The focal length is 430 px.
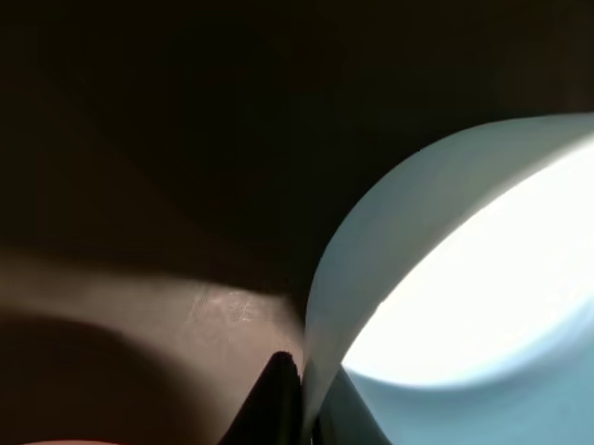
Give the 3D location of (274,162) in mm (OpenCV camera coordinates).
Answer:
(-5, -14, 99)

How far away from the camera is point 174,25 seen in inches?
3.30

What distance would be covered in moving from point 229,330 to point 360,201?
49mm

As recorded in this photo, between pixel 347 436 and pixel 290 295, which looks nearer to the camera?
pixel 347 436

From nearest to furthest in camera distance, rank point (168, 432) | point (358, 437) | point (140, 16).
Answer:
point (358, 437), point (140, 16), point (168, 432)

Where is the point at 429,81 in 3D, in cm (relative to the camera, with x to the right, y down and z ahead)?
(3.0, -3.2, 9.8)

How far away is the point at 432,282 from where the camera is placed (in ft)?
0.390

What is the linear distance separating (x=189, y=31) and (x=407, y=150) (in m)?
0.056

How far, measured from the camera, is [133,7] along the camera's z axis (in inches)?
3.21

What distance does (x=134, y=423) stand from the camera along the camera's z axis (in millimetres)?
123

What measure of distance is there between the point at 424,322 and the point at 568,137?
0.061m

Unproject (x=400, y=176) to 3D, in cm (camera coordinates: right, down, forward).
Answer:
(2.5, -1.1, 10.5)

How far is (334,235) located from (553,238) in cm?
6.2

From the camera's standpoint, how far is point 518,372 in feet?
0.438

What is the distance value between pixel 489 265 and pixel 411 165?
3.9cm

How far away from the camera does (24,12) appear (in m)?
0.079

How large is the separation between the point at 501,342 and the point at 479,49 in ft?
0.280

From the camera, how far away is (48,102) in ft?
0.280

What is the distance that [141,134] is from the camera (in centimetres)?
9.1

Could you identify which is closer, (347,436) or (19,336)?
(347,436)

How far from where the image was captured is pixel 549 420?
0.128 metres

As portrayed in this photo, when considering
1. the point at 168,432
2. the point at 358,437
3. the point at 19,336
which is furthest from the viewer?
the point at 168,432
